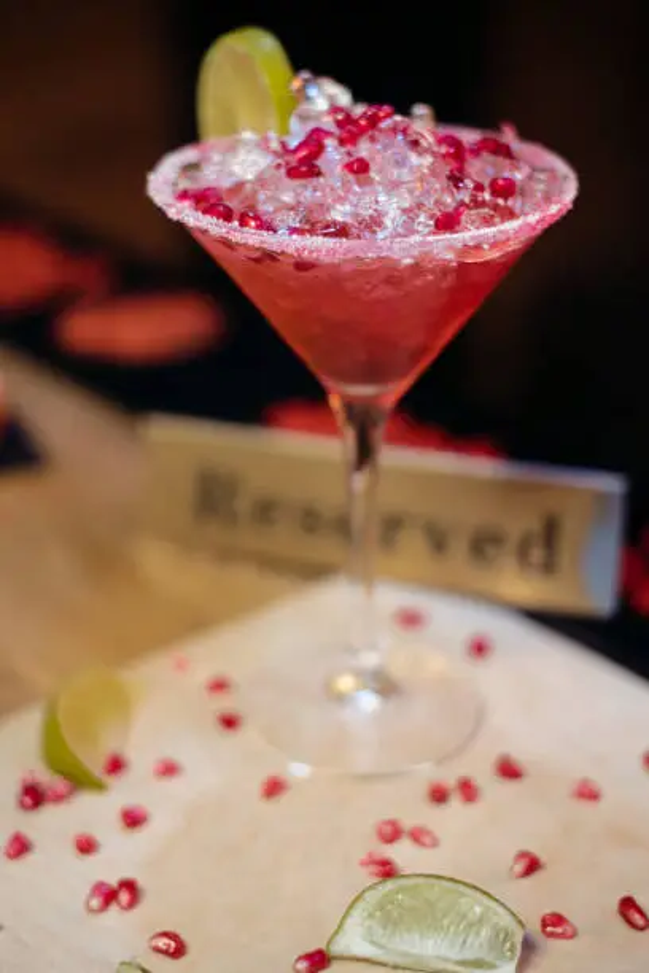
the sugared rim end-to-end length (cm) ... 10.2
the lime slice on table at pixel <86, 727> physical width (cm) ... 2.4
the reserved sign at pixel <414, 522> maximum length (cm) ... 14.9
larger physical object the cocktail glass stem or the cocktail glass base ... cocktail glass stem
